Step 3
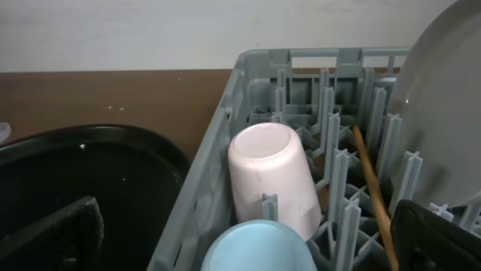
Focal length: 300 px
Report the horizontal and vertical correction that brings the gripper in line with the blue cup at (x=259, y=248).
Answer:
Right by 0.009 m, then down by 0.061 m
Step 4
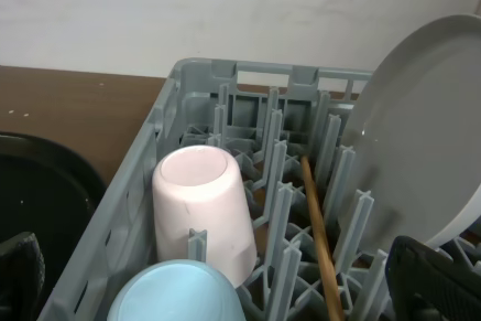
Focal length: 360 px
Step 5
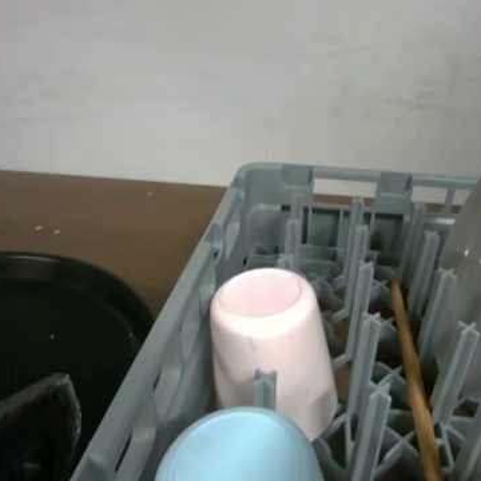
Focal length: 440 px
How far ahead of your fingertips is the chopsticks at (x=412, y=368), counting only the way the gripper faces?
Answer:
Approximately 0.163 m
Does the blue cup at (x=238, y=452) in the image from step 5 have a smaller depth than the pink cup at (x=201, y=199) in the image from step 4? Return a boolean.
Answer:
True
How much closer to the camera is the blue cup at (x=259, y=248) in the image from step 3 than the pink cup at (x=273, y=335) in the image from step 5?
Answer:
0.060 m
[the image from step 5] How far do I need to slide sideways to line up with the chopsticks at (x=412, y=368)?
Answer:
Right by 0.089 m
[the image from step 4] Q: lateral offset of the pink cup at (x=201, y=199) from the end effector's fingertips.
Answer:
Left by 0.005 m
